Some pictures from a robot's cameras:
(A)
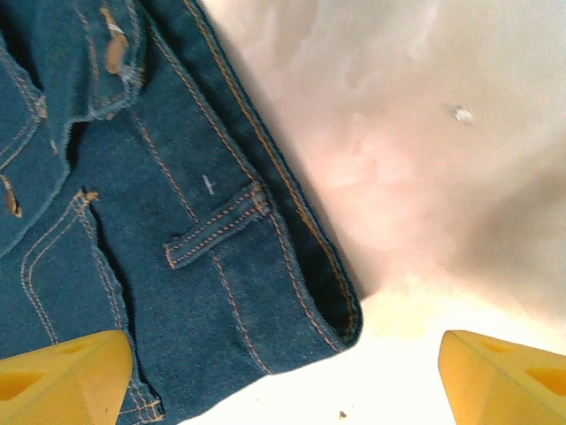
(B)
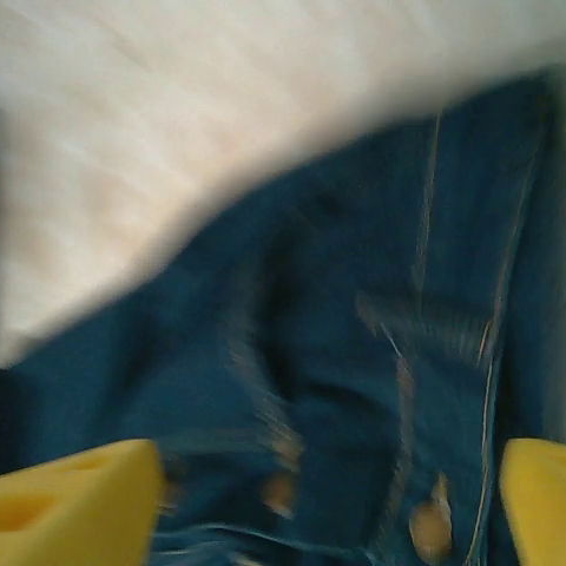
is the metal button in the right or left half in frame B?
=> Right.
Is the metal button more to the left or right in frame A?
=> Left.
